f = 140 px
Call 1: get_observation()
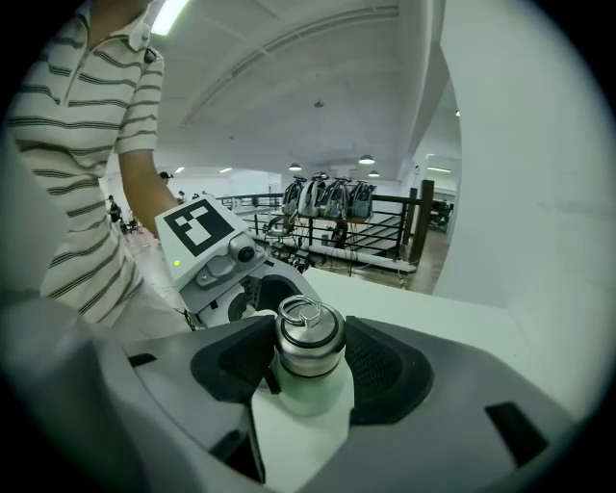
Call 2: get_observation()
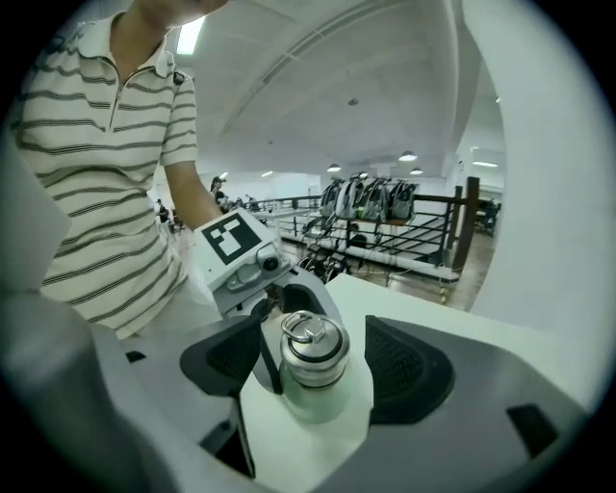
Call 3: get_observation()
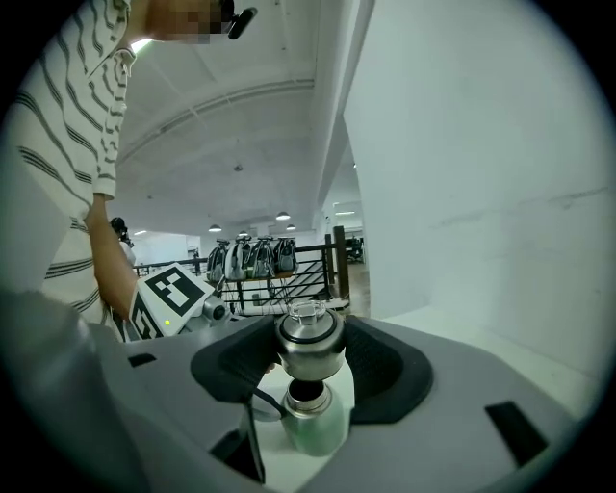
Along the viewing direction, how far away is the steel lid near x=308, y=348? Approximately 8.2 cm.
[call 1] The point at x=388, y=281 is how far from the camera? Maybe 174.1 cm.
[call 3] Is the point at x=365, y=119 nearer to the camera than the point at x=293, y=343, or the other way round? Should be the point at x=293, y=343.
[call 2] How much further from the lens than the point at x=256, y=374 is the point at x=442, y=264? Something like 148.9 cm.
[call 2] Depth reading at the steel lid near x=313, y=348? Its depth is about 9.1 cm.
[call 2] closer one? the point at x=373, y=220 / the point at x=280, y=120 The point at x=373, y=220 is closest.
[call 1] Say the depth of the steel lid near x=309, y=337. Roughly 9.8 cm from the viewpoint.
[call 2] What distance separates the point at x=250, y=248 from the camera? I'd estimate 16.6 cm.
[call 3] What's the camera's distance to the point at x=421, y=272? Roughly 48.3 cm.
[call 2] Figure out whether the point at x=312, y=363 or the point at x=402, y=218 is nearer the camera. The closer one is the point at x=312, y=363.
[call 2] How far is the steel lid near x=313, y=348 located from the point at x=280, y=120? 492.7 cm
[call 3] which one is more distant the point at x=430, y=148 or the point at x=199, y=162 the point at x=199, y=162
